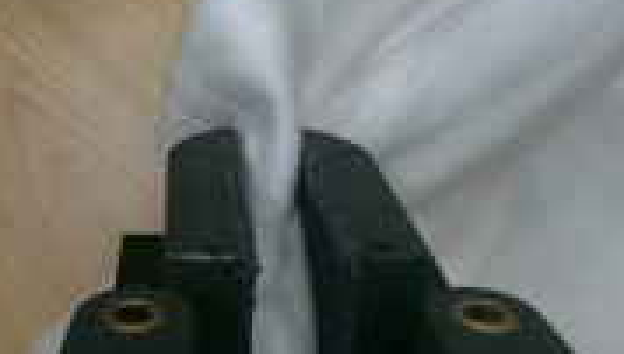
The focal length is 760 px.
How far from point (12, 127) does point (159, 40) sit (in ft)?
0.187

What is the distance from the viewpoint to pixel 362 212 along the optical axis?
0.281 ft

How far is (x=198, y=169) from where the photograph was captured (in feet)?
0.306

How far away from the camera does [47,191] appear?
0.720ft

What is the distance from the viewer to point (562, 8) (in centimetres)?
14.0

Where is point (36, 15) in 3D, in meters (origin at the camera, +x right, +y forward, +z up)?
(-0.096, 0.252, 0.056)

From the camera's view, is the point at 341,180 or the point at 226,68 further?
the point at 226,68

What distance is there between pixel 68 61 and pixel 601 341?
176 millimetres

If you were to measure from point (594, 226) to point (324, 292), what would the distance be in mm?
155

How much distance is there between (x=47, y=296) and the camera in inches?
8.03

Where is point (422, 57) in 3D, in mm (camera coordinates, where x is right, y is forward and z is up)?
(19, 140, 21)

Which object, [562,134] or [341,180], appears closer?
[341,180]

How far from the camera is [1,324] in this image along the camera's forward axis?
19.9 cm

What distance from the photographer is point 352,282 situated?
0.078m

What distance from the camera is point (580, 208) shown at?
225mm

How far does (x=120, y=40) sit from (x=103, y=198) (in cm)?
6.0

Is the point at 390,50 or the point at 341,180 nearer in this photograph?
the point at 341,180
